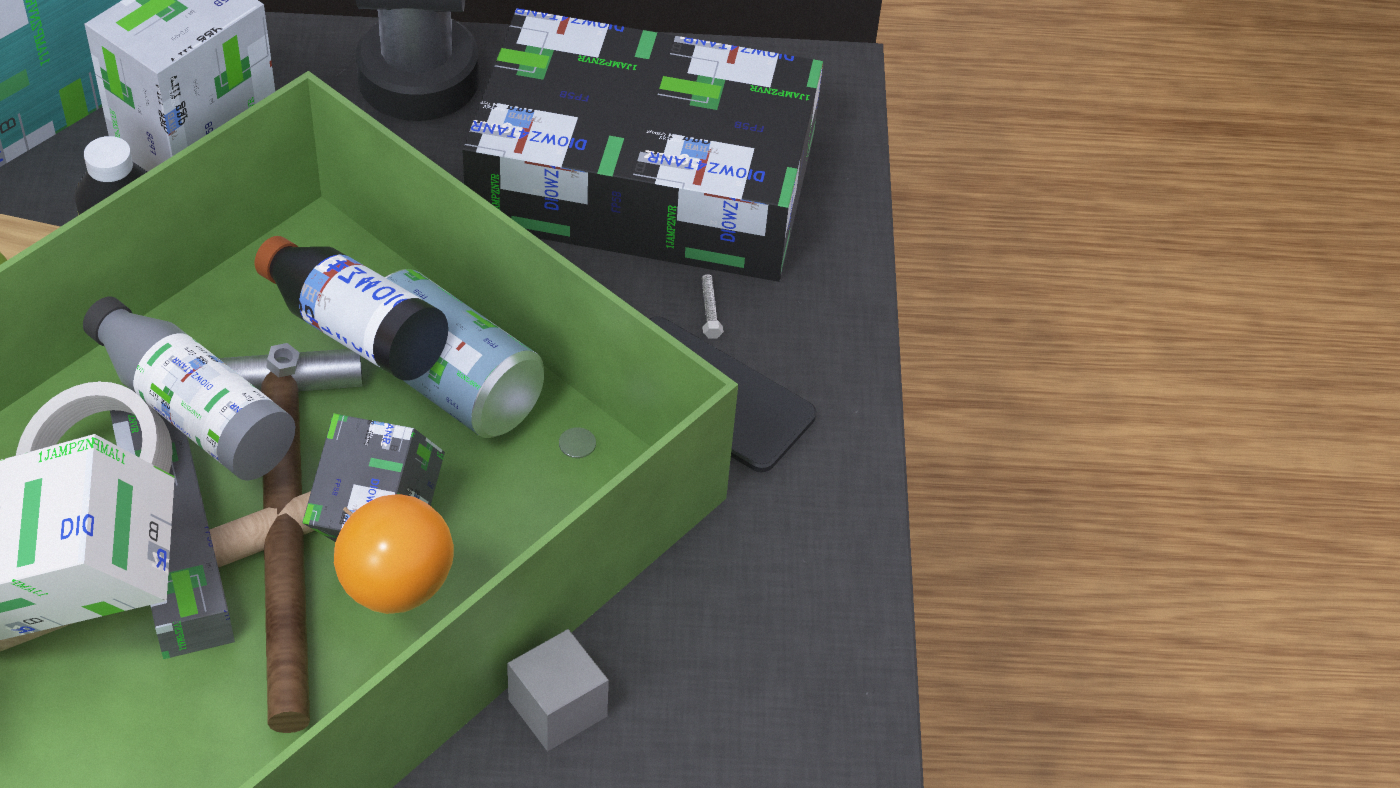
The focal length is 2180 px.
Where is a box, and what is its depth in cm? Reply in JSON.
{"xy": [645, 142], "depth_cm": 154.7}
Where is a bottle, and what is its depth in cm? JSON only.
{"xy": [193, 389], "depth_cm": 135.0}
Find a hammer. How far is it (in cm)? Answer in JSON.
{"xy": [289, 532], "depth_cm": 138.1}
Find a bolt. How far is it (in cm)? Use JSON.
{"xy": [710, 309], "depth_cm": 154.2}
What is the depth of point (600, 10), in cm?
187.7
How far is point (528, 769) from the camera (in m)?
1.31
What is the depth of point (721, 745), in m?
1.33
